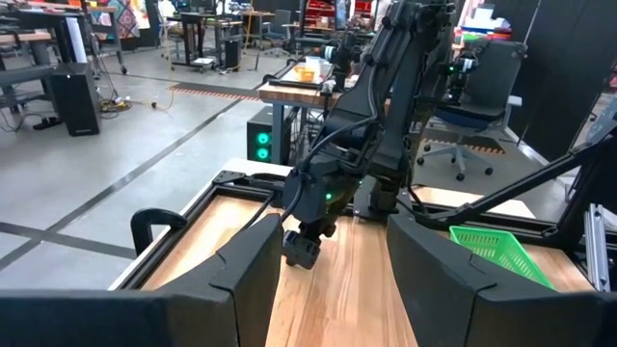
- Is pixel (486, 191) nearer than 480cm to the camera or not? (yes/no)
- yes
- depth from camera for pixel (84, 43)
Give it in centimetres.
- ~361.7cm
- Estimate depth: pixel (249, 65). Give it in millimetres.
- ~5762mm
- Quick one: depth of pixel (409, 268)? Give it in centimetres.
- ~8.9cm
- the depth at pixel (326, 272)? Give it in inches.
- ~20.4in
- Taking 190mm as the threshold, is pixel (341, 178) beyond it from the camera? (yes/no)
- yes
